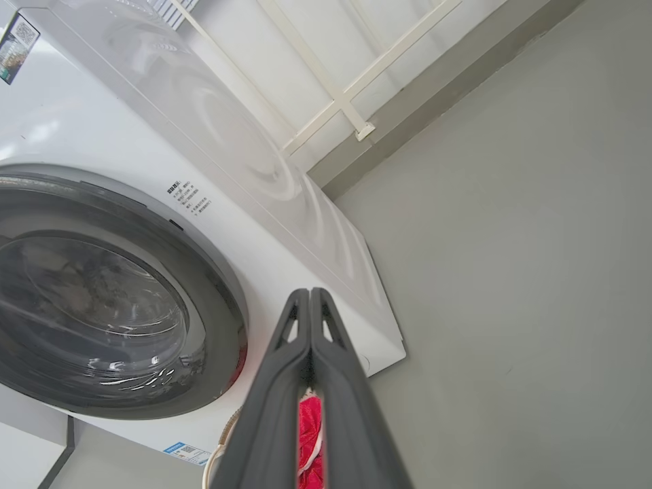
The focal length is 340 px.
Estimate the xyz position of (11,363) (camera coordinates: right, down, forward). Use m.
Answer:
(-0.534, 0.200, 0.495)

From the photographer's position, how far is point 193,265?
415mm

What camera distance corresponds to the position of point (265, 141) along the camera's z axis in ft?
2.386

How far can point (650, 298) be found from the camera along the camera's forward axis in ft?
1.490

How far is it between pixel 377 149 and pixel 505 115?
1.363 ft

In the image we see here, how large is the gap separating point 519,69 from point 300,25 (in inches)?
28.62

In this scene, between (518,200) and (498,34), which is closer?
(518,200)

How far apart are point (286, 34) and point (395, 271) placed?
0.849 metres

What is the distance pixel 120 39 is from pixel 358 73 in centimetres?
102.3

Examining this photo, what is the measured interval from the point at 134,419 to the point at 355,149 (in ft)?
3.652

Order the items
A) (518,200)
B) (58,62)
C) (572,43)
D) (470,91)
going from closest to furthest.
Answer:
(58,62) < (518,200) < (572,43) < (470,91)

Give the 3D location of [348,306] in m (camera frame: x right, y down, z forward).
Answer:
(0.034, 0.098, 0.524)

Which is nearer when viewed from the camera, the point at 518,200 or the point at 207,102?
the point at 207,102

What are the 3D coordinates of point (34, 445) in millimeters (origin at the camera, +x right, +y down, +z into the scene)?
(-1378, 948, 1354)

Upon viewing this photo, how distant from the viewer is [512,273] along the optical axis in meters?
0.624

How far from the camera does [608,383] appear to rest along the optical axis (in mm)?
419

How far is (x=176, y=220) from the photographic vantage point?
40.5 cm

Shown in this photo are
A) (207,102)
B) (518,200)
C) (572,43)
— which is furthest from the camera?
(572,43)

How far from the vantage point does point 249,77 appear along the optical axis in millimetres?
1269

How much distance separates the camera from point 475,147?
966mm

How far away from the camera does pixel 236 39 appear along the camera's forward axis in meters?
1.203

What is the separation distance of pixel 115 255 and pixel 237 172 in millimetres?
213

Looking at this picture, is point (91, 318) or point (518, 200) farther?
point (518, 200)
